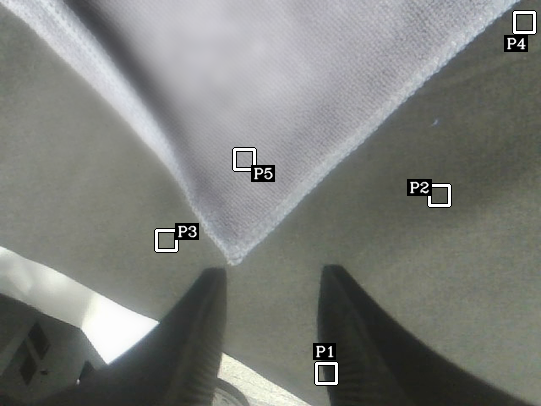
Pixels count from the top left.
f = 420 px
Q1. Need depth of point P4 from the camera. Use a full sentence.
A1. Seen from the camera, point P4 lies at a depth of 6 in.

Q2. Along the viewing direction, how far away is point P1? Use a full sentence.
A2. The range from the camera to point P1 is 4 in.

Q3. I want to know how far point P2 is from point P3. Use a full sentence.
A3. The actual distance between point P2 and point P3 is close to 5 in.

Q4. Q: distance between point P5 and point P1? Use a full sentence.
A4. A string stretched from point P5 to point P1 would measure 3 in.

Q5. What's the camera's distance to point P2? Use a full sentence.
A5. Seen from the camera, point P2 lies at a depth of 7 in.

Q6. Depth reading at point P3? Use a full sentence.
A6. Measured from the camera, point P3 is 7 in away.

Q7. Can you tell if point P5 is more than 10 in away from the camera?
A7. no

